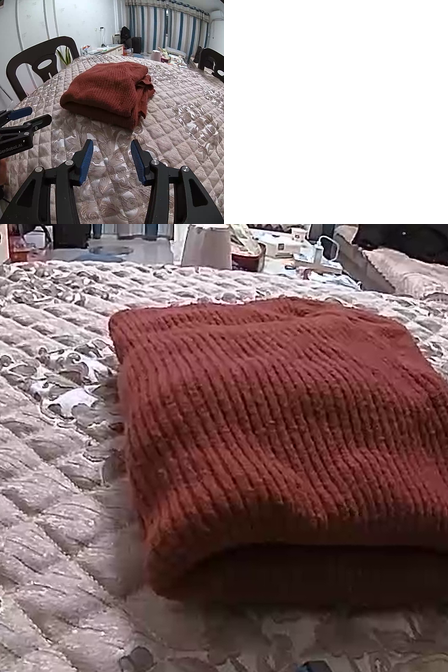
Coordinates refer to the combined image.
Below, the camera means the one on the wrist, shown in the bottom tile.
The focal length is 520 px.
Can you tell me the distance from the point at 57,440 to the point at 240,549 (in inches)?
5.31

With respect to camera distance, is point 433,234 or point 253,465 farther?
point 433,234

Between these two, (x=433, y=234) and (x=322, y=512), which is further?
(x=433, y=234)

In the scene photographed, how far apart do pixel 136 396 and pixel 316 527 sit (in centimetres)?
9.3

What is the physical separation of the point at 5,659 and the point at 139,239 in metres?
4.268

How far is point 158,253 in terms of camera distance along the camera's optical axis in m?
3.603

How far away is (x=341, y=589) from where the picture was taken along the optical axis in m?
0.186

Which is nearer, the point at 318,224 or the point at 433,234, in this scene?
the point at 433,234

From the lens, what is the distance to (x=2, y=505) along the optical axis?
0.701ft

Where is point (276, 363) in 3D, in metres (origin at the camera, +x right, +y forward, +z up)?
(0.022, 0.215, 0.036)

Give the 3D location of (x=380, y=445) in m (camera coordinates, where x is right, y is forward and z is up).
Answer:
(0.062, 0.198, 0.002)

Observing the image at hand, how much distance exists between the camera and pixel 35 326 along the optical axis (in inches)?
15.30

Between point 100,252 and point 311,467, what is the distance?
385.5 cm

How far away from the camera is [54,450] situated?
0.253m

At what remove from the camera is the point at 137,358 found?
9.66 inches

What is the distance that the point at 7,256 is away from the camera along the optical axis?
2.778 m

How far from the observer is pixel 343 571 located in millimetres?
183
